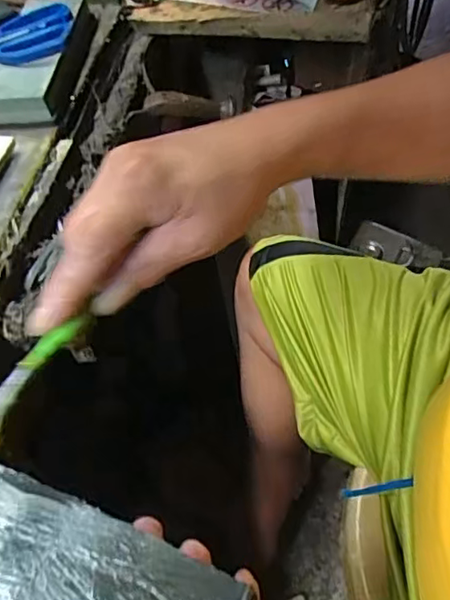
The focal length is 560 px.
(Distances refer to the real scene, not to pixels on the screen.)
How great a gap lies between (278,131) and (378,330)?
0.994 feet

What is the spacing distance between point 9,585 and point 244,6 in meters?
0.597

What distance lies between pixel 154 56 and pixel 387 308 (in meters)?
0.453

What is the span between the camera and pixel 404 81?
13.25 inches

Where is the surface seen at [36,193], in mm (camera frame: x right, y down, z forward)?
(-152, -88, 462)

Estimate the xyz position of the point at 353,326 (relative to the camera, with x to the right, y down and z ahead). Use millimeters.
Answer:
(133, 27, 573)

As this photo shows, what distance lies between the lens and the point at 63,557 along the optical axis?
27.9cm

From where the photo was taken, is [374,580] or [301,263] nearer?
[374,580]

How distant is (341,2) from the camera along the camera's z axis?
2.018 ft

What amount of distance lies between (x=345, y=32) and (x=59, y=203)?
1.217 ft

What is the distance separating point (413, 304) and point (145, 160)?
35.4 centimetres

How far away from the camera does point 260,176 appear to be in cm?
30.0

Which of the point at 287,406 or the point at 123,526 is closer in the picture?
the point at 123,526

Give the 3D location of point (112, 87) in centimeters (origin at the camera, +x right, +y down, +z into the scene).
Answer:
(-11.7, -22.1, 57.0)

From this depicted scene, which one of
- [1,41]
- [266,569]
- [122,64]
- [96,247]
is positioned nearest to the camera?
[96,247]

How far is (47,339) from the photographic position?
287 millimetres

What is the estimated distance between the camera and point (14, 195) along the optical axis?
1.475 feet

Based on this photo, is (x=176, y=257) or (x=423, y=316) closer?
(x=176, y=257)

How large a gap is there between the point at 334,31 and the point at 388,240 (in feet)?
1.445

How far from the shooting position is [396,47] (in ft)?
2.132

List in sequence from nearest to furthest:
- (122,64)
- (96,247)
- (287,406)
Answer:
(96,247), (122,64), (287,406)

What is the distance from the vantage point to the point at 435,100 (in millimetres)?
334

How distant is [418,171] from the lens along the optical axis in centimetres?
35.6
